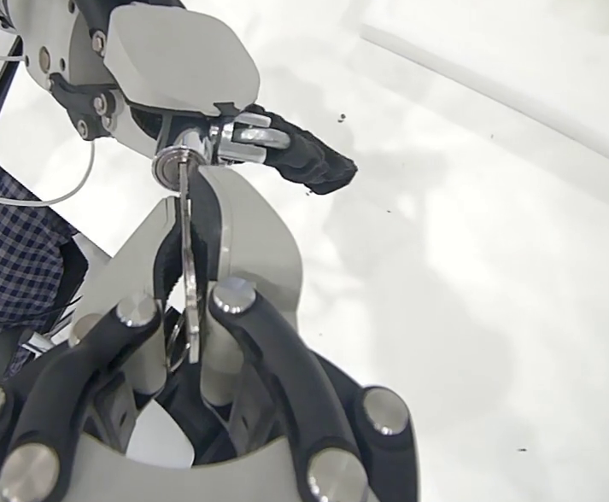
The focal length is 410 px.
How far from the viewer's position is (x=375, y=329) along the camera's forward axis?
0.46 meters

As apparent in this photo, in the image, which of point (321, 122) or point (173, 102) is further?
point (321, 122)

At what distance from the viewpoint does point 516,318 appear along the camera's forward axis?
43.5 centimetres

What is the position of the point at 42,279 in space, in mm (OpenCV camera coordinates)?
(-453, 58, 636)

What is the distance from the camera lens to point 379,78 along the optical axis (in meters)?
0.42

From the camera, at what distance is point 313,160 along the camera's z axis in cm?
16.0

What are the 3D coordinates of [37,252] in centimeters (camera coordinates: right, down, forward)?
(-43.9, 0.9, 59.9)

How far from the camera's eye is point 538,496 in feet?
1.48

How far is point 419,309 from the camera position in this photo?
450 millimetres

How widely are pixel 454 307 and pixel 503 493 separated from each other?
0.605ft

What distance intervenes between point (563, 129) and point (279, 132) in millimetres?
338

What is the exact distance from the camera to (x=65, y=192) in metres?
0.51

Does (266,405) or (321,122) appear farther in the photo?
(321,122)

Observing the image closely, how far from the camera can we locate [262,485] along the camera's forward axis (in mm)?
63

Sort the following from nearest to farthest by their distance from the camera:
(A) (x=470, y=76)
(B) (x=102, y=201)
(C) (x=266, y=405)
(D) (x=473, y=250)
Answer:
1. (C) (x=266, y=405)
2. (A) (x=470, y=76)
3. (D) (x=473, y=250)
4. (B) (x=102, y=201)

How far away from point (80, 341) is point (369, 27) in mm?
406

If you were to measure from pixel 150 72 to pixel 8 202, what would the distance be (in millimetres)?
562

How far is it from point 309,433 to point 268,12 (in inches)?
18.55

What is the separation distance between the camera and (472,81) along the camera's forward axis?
0.39m

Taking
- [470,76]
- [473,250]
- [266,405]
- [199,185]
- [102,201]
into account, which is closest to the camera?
[266,405]

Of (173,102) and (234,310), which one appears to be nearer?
(234,310)

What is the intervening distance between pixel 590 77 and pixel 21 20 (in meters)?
0.43

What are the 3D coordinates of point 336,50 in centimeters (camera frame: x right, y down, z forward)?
(3.6, -21.2, 42.7)
